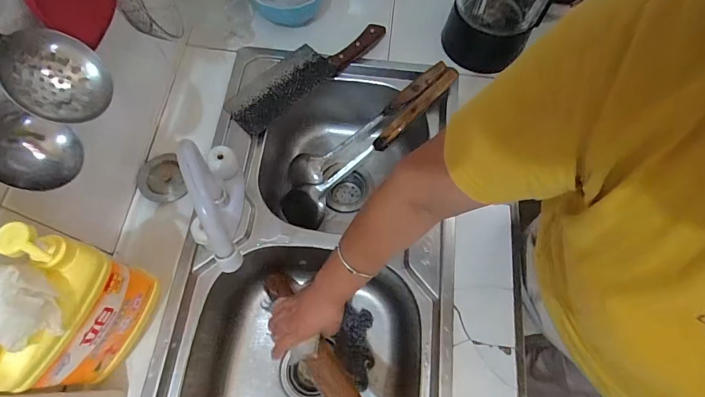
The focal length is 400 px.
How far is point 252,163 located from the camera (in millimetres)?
641

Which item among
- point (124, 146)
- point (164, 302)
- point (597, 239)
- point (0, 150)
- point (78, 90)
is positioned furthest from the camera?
point (124, 146)

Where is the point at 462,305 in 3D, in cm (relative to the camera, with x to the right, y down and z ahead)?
(15.5, 15.1, 56.3)

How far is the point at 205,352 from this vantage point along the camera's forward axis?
1.947 ft

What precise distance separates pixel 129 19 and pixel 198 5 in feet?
0.58

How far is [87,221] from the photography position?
602 mm

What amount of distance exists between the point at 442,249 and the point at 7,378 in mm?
502

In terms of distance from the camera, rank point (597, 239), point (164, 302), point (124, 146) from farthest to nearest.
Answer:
point (124, 146) > point (164, 302) > point (597, 239)

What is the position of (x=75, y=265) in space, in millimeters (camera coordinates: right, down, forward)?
(-271, 65, 391)

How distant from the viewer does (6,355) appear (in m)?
0.35

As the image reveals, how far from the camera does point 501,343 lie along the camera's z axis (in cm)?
54.6

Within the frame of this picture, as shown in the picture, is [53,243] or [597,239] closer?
[597,239]

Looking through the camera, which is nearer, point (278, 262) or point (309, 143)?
point (278, 262)

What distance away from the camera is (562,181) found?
0.28 meters

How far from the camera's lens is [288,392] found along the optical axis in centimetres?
67.4

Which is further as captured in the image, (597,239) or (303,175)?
(303,175)

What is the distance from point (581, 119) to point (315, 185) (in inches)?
20.70

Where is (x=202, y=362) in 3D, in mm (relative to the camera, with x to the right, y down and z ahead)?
(-221, 242, 589)

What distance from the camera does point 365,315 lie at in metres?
0.71

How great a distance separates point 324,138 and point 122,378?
52.5 centimetres

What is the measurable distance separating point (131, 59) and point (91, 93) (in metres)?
0.13

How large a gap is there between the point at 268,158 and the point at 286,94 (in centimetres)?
19.2

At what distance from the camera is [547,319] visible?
1.684 ft
